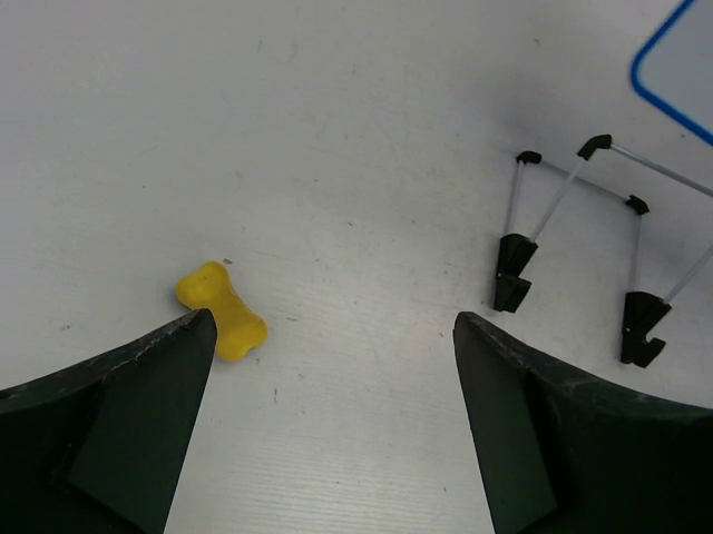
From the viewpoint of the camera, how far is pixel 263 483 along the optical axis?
31.6cm

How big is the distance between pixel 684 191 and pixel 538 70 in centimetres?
21.5

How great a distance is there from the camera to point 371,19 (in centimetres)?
42.2

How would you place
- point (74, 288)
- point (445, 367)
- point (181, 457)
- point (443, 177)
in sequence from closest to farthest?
point (181, 457), point (74, 288), point (445, 367), point (443, 177)

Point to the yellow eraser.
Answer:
(221,310)

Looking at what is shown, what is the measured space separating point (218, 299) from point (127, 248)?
0.267 ft

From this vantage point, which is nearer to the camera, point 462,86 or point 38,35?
point 38,35

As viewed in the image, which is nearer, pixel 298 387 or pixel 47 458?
pixel 47 458

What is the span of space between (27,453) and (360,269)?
0.310 meters

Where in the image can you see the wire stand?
[515, 256]

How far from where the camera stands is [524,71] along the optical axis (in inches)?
18.07

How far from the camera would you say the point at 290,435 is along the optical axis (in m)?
0.328

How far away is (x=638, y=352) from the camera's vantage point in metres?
0.403

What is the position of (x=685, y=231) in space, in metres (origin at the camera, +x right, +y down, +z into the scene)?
(0.369, -0.043, 0.472)

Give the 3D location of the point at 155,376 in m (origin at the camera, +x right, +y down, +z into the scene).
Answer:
(-0.047, 0.026, 0.107)

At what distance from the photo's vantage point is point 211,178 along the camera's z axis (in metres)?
0.351

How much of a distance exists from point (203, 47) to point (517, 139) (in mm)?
308

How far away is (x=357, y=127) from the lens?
0.394m

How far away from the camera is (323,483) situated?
0.327m
